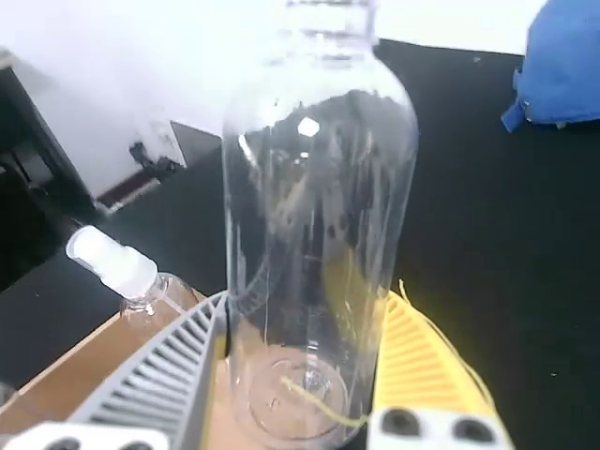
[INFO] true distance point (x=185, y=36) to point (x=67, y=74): 24.9 in
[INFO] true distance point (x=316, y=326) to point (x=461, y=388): 1.4 in
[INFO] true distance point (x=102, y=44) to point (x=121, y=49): 5.0 in
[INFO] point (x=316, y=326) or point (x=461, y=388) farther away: Point (x=316, y=326)
